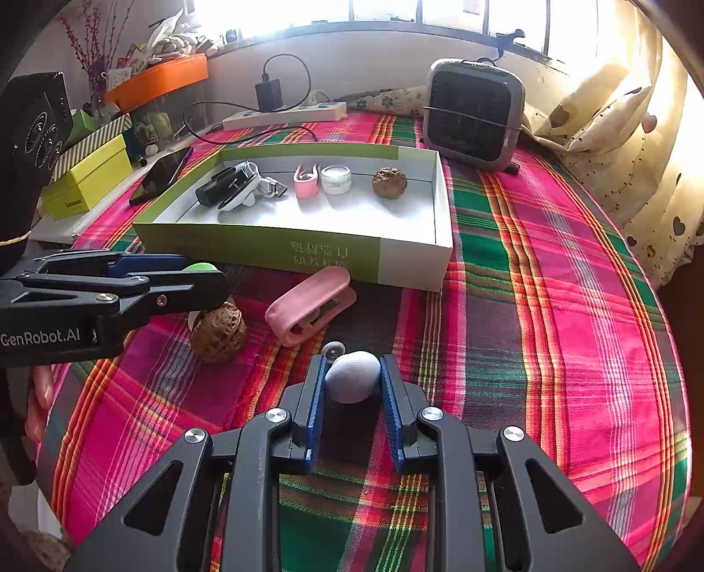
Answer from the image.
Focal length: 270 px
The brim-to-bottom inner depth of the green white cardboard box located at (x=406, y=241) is 3.6 cm.
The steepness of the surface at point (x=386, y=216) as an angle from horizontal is 2°.
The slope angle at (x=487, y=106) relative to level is 86°.
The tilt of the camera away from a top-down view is 41°.
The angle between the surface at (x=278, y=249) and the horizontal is 90°.
